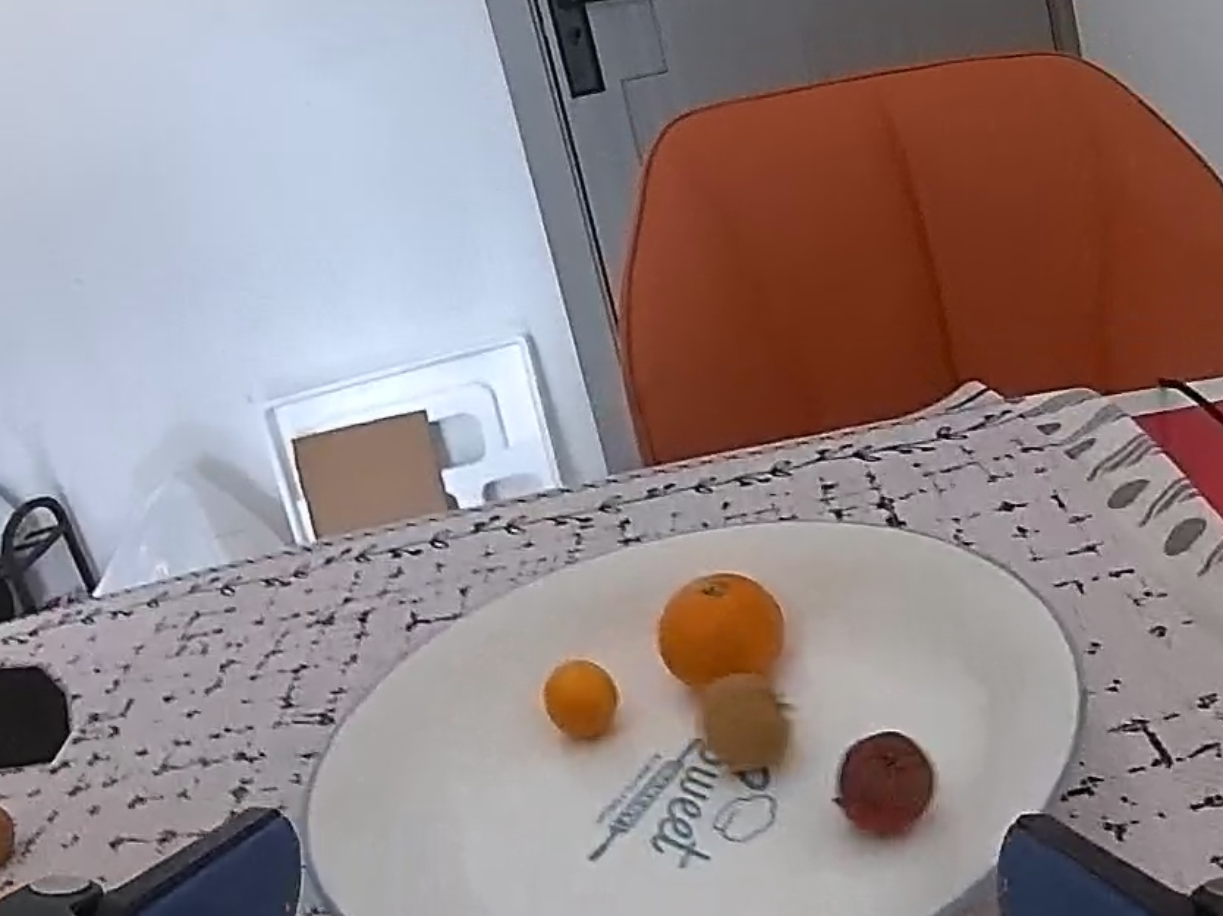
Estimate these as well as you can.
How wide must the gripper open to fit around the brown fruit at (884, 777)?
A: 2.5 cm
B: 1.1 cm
A
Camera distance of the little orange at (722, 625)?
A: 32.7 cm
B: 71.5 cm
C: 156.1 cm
A
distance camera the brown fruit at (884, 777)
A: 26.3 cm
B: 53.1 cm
A
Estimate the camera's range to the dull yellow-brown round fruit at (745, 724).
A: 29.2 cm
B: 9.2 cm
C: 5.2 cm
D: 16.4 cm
A
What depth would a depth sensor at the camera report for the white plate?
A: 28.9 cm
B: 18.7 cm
A
